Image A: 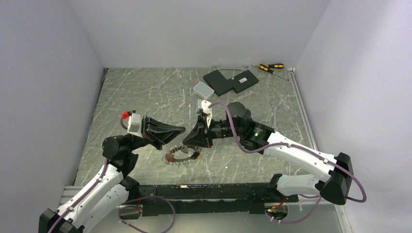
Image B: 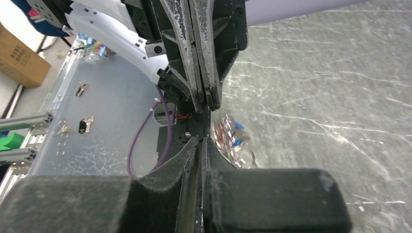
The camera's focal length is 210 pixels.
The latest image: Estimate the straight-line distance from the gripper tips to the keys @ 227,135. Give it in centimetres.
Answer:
32.1 cm
